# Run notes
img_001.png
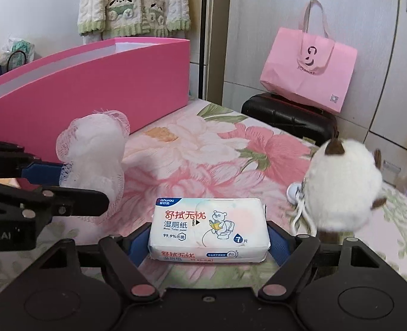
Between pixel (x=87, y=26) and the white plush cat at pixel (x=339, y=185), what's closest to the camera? The white plush cat at pixel (x=339, y=185) sits closer.
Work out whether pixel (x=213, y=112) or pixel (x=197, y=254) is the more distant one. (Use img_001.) The farther one is pixel (x=213, y=112).
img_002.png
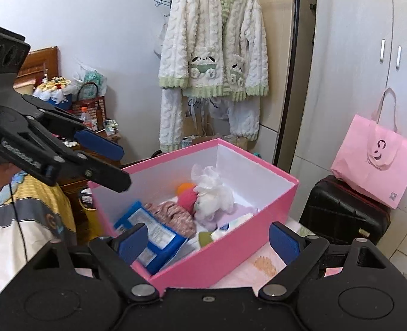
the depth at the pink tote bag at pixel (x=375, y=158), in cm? It's roughly 63.6 centimeters from the lens.
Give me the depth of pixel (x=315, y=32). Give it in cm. I'd estimate 75.2 centimeters.
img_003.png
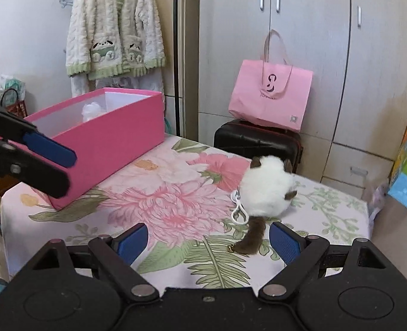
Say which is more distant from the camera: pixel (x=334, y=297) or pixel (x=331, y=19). Pixel (x=331, y=19) is the more distant one.
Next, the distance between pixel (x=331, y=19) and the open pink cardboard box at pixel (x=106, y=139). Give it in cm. I'd say 93.6 centimeters.
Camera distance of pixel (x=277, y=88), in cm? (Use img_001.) 73.9 centimeters from the camera.
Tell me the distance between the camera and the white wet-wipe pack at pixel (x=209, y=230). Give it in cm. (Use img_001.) The camera is 12.8 centimeters from the white wet-wipe pack at pixel (x=209, y=230).
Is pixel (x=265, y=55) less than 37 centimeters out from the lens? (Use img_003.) no
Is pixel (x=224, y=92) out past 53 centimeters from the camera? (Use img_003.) yes
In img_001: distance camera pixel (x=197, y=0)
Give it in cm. Pixel (x=197, y=0) sits about 93.3 centimeters away.
